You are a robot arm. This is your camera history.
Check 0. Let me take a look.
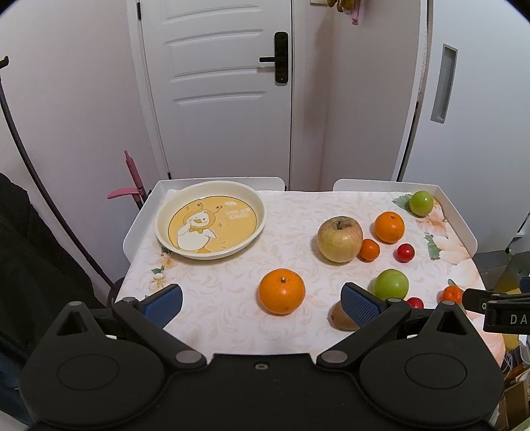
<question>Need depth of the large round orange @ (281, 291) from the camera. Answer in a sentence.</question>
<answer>The large round orange @ (281, 291) lies at roughly 29.1 centimetres from the camera.</answer>
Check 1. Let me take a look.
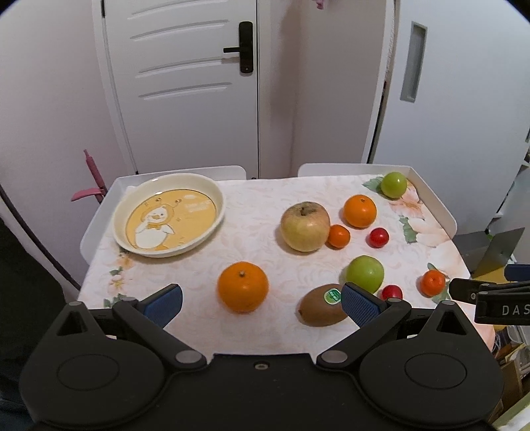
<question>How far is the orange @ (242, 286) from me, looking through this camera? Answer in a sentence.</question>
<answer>Relative to the camera, the orange @ (242, 286) sits at a depth of 26.6 centimetres.</answer>
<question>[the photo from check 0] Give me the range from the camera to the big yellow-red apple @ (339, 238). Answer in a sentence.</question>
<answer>The big yellow-red apple @ (339, 238) lies at roughly 33.7 centimetres from the camera.</answer>
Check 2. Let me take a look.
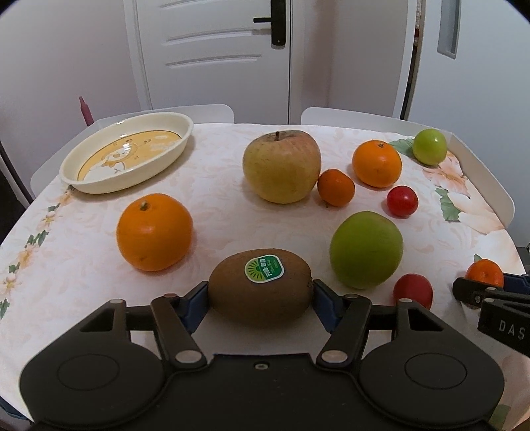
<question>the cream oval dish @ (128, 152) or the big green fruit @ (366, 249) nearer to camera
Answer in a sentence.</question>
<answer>Between the big green fruit @ (366, 249) and the cream oval dish @ (128, 152), the nearer to the camera turns out to be the big green fruit.</answer>
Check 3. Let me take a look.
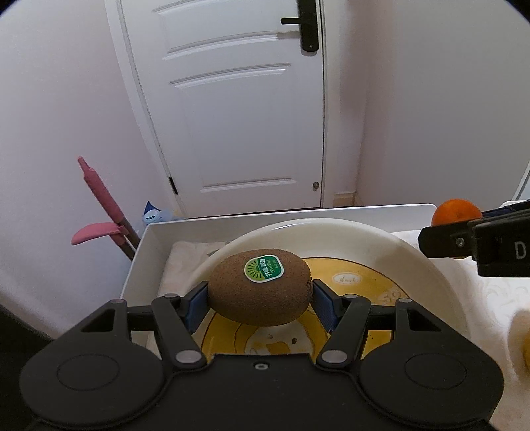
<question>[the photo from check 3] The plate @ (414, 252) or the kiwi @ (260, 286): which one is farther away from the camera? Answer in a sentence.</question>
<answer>Between the kiwi @ (260, 286) and the plate @ (414, 252), the one that lies farther from the camera is the plate.</answer>
